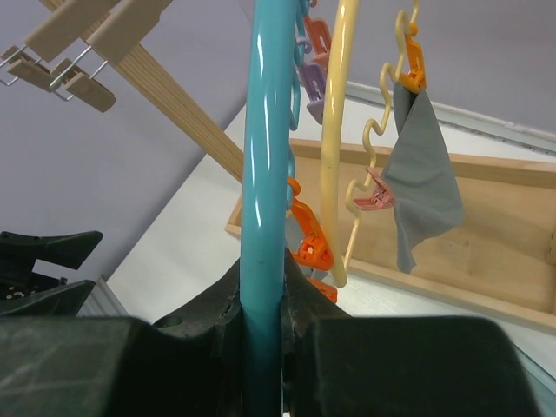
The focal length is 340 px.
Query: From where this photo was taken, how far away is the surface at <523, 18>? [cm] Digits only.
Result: 45.4
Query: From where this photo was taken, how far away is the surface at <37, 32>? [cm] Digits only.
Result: 34.6
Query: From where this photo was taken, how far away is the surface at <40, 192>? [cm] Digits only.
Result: 69.3
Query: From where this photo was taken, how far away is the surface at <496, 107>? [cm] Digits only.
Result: 60.9
